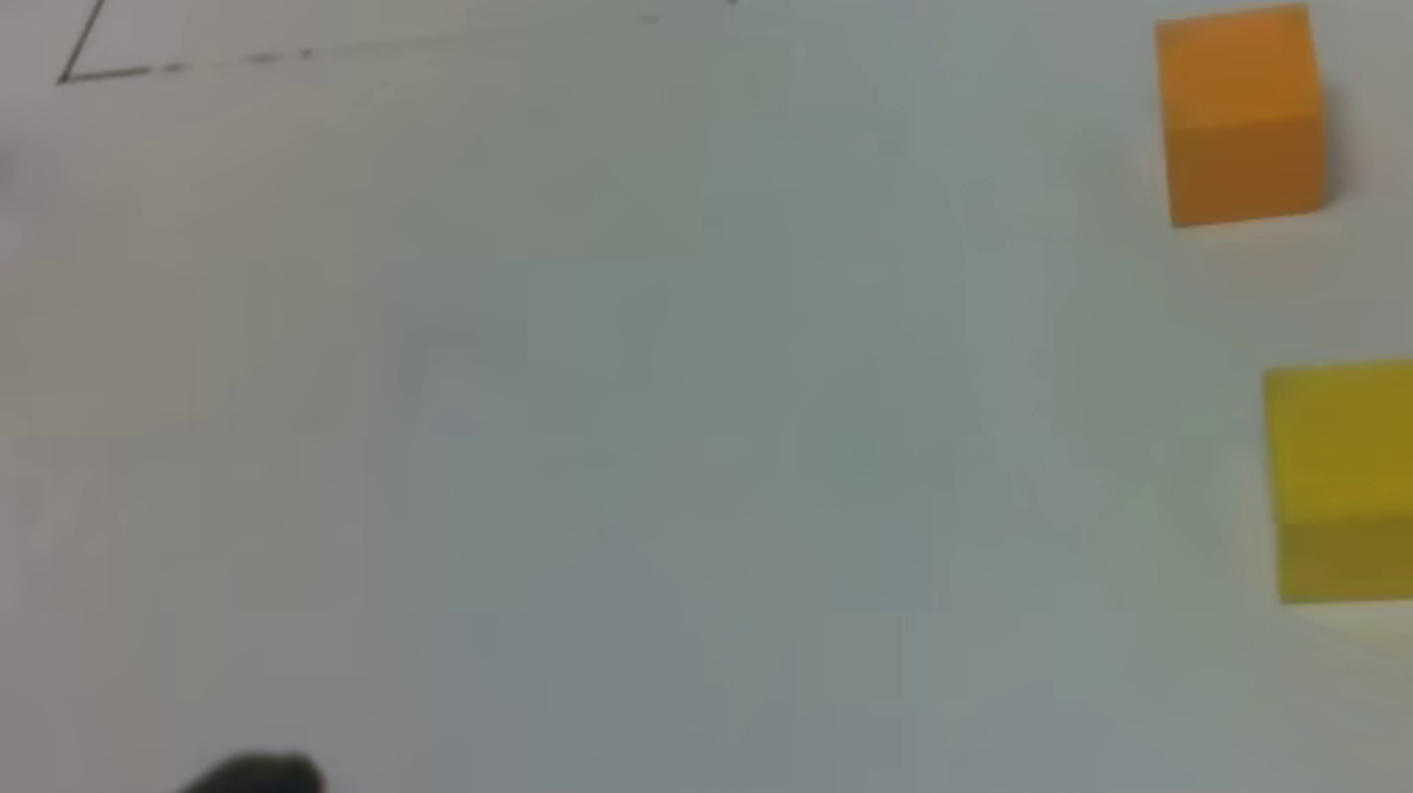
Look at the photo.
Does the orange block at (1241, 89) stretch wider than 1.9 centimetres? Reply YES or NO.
YES
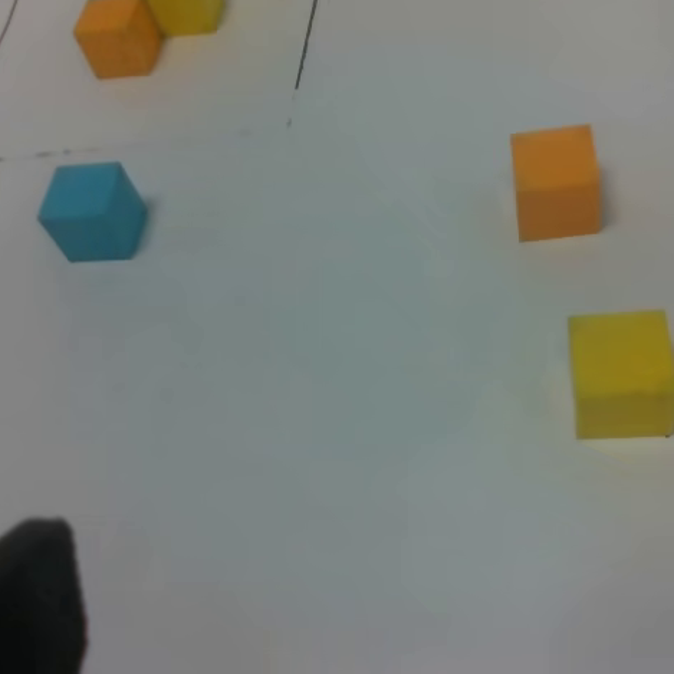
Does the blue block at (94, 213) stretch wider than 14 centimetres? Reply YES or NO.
NO
